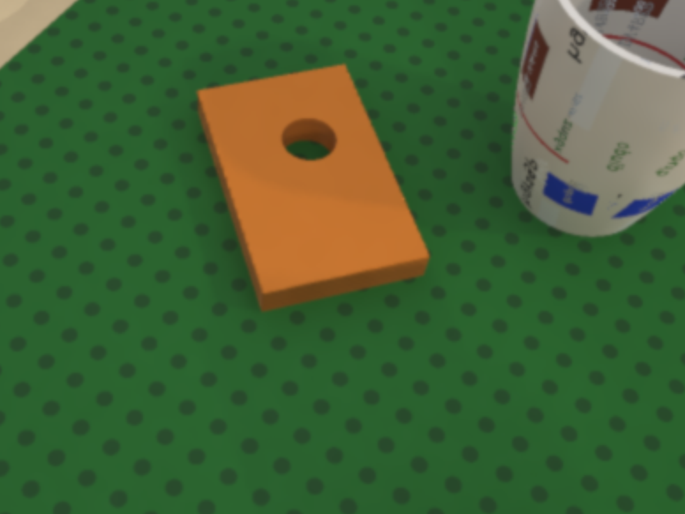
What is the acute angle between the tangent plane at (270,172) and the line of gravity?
90°
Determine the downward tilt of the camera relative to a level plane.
56°
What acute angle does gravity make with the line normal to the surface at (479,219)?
0°
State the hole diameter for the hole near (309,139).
2 cm
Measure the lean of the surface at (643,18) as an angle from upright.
8°
